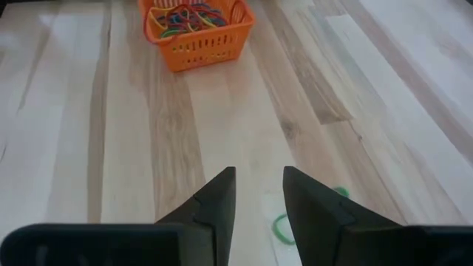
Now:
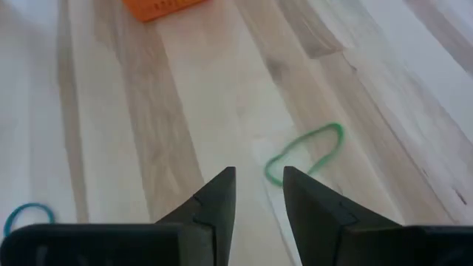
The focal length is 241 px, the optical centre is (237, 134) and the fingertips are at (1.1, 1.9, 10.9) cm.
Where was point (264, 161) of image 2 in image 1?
[273, 217]
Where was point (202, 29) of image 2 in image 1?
[226, 85]
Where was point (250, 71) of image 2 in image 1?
[265, 128]
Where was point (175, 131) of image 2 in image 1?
[192, 177]
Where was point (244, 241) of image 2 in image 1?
out of view
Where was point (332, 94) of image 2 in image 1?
[339, 159]
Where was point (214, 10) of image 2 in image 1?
[238, 69]
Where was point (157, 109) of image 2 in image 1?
[177, 154]
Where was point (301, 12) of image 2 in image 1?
[315, 80]
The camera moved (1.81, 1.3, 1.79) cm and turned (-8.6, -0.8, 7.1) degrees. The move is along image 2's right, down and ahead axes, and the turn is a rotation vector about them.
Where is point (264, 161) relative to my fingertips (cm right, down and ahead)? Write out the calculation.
In image 1: (273, 217)
Lens distortion: small
Corrected for the turn = (273, 217) rotated by (8.6, 0.8, -7.1) degrees = (282, 173)
Shift in x = 282 - 264 = 18 px
Pixels from centre = 282 - 237 = 45 px
Depth = (focal length · move right - pixels from centre · move ahead) / shift = (241 · 1.81 - 45 · 1.79) / 18 = (436.21 - 80.55) / 18 = 355.66 / 18 = 19.8 cm
Right of the camera = (x - centre x) · depth / focal length = (264 - 237) · 19.8 / 241 = 2.2 cm
Down from the camera = (y - centre y) · depth / focal length = (161 - 134) · 19.8 / 241 = 2.2 cm
From the fingertips = (right, down, depth) - fingertips = (2.2, 2.2, 19.8) - (1.1, 1.9, 10.9) = (1.1, 0.3, 8.9) cm
Would closing now pinch that exact spot? no
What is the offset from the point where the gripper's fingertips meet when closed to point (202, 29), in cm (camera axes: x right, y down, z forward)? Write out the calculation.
In image 1: (226, 85)
Lens distortion: small
Corrected for the turn = (226, 85) rotated by (8.6, 0.8, -7.1) degrees = (220, 48)
Shift in y = 48 - 29 = 19 px
Pixels from centre = 48 - 134 = -86 px
Depth = (focal length · move down - pixels from centre · move ahead) / shift = (241 · 1.3 - (-86) · 1.79) / 19 = (313.3 - (-153.94)) / 19 = 467.24 / 19 = 24.6 cm
Right of the camera = (x - centre x) · depth / focal length = (202 - 237) · 24.6 / 241 = -3.6 cm
Down from the camera = (y - centre y) · depth / focal length = (29 - 134) · 24.6 / 241 = -10.7 cm
From the fingertips = (right, down, depth) - fingertips = (-3.6, -10.7, 24.6) - (1.1, 1.9, 10.9) = (-4.7, -12.6, 13.7) cm
Would closing now pinch that exact spot? no
